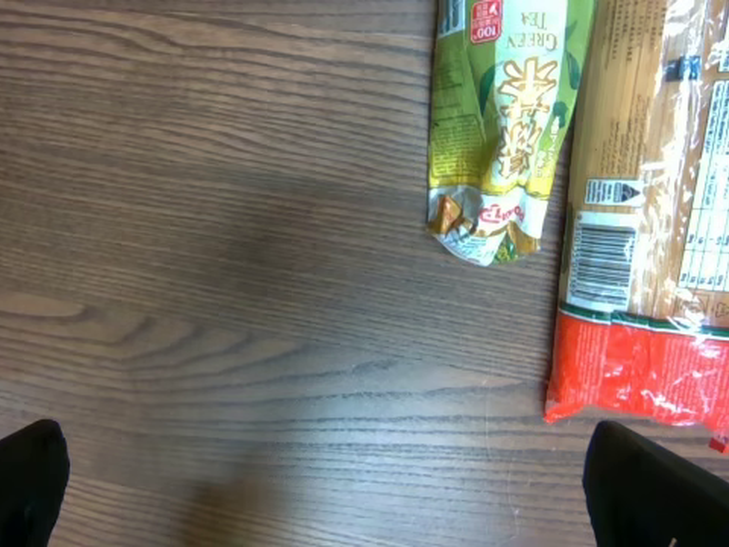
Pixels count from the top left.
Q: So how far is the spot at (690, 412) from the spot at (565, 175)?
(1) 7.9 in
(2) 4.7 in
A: (2)
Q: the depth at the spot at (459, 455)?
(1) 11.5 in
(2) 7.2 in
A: (1)
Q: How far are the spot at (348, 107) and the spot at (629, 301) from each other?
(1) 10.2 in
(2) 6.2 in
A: (2)
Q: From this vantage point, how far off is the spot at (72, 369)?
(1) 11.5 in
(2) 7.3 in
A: (1)
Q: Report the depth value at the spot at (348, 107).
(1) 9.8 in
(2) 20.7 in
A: (1)
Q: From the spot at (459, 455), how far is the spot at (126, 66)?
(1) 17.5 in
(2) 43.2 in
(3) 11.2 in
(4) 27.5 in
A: (3)
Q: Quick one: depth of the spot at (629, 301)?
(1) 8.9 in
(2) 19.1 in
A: (1)
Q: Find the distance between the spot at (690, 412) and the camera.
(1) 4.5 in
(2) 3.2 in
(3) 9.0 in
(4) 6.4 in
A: (3)
